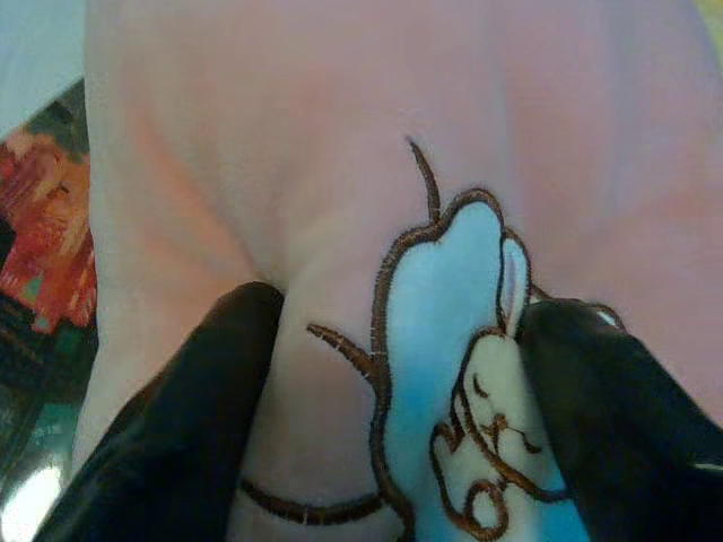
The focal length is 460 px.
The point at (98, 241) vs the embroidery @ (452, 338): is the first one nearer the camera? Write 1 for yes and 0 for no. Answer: 0
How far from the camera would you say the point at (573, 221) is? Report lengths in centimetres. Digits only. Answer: 11.7
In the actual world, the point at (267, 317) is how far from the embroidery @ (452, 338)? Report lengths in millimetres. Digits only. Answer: 32
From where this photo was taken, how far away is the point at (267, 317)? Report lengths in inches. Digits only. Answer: 3.1
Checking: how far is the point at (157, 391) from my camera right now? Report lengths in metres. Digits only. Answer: 0.064
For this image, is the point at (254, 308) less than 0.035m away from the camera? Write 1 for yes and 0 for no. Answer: 0
